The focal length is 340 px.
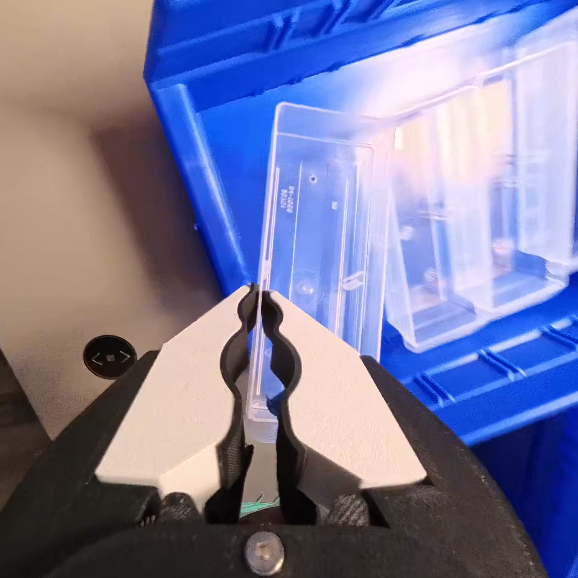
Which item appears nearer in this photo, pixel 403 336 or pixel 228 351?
pixel 228 351

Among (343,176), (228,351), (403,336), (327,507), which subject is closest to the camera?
(327,507)

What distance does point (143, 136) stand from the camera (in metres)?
0.20

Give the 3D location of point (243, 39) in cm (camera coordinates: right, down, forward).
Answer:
(-1.8, -9.4, 13.8)

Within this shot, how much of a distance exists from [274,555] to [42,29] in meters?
0.24

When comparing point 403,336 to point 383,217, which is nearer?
point 383,217

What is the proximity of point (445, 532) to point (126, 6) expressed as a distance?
9.81 inches

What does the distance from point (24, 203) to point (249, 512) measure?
1.086 ft

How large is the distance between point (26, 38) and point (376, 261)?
210 millimetres

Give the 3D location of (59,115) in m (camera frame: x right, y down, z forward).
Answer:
(-0.125, -0.093, 0.185)

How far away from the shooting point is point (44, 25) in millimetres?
175

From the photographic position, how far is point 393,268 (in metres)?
0.23

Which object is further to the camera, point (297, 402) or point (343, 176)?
point (343, 176)

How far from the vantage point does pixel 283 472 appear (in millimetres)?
74

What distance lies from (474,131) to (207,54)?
0.19m

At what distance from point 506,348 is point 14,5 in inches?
13.32

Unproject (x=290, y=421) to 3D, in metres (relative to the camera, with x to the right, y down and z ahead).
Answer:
(0.000, 0.030, 0.074)

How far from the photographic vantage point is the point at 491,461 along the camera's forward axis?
0.46 meters

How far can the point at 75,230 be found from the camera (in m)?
0.20

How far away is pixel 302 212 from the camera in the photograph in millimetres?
175

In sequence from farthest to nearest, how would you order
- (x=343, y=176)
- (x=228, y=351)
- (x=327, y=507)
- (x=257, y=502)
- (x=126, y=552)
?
(x=257, y=502) → (x=343, y=176) → (x=228, y=351) → (x=327, y=507) → (x=126, y=552)

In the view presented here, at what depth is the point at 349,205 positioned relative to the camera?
178 mm

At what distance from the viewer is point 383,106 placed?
224mm
